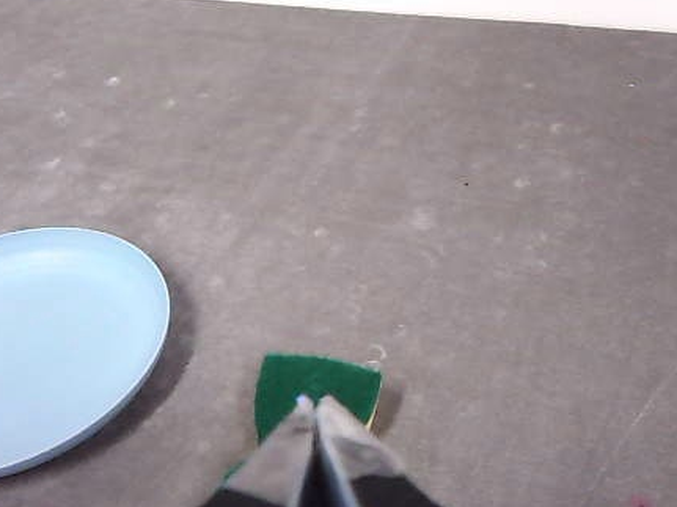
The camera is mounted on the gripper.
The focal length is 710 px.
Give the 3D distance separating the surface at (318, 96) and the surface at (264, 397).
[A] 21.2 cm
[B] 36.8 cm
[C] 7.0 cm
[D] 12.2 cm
[B]
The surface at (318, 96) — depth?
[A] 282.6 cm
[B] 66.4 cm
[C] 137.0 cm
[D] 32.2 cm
[B]
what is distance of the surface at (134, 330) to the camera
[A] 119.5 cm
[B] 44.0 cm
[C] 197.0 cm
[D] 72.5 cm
[B]
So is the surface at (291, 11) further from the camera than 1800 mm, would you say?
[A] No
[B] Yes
[A]
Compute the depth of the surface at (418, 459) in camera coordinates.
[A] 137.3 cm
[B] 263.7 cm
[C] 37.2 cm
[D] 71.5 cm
[C]
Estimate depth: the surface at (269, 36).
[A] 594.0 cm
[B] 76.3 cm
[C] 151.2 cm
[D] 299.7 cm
[B]
